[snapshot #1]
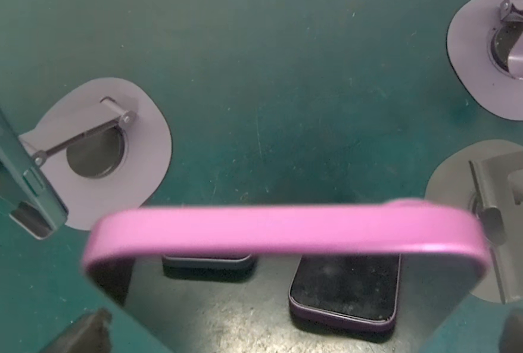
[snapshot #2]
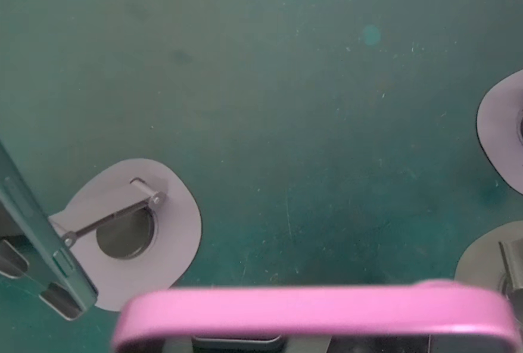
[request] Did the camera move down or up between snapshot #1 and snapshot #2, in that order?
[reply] up
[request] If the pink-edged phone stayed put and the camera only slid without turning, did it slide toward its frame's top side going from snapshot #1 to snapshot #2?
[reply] yes
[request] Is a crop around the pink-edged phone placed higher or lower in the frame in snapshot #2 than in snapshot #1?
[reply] lower
